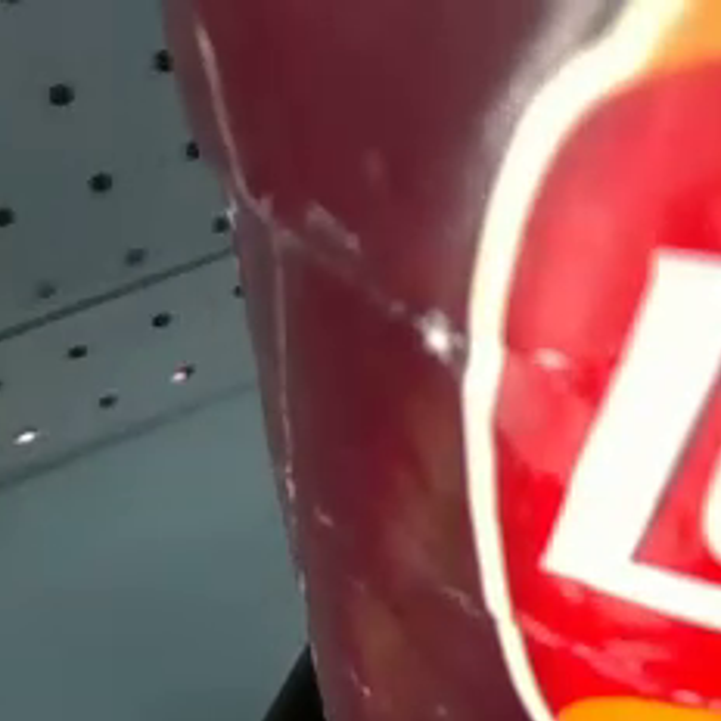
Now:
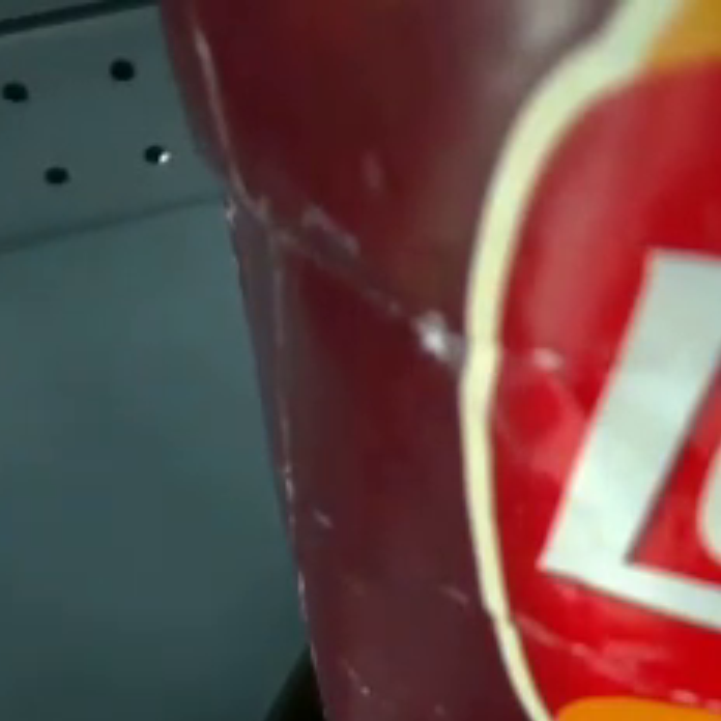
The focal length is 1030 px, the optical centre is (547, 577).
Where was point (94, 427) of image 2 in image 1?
[188, 635]
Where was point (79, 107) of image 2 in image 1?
[137, 375]
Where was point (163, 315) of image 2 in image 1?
[222, 528]
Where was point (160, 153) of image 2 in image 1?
[197, 390]
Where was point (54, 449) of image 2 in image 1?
[160, 658]
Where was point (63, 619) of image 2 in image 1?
out of view
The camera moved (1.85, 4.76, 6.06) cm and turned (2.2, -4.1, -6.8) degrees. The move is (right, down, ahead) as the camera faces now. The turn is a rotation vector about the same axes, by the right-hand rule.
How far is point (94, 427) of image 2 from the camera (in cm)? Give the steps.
Match in image 1: (188, 635)
Lens distortion: small
Corrected for the turn = (188, 635) rotated by (-2.2, 4.1, 6.8) degrees = (261, 635)
Disparity in y = 635 - 427 = 208 px
Pixels from centre = 635 - 577 = 58 px
Depth = (focal length × move down - pixels from centre × move ahead) / disparity = (1030 × 4.76 - 58 × 6.06) / 208 = (4902.8 - 351.48) / 208 = 4551.32 / 208 = 21.9 cm
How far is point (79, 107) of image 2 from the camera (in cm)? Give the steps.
Match in image 1: (137, 375)
Lens distortion: small
Corrected for the turn = (137, 375) rotated by (-2.2, 4.1, 6.8) degrees = (246, 379)
Disparity in y = 379 - 107 = 272 px
Pixels from centre = 379 - 577 = -198 px
Depth = (focal length × move down - pixels from centre × move ahead) / disparity = (1030 × 4.76 - (-198) × 6.06) / 272 = (4902.8 - (-1199.88)) / 272 = 6102.68 / 272 = 22.4 cm
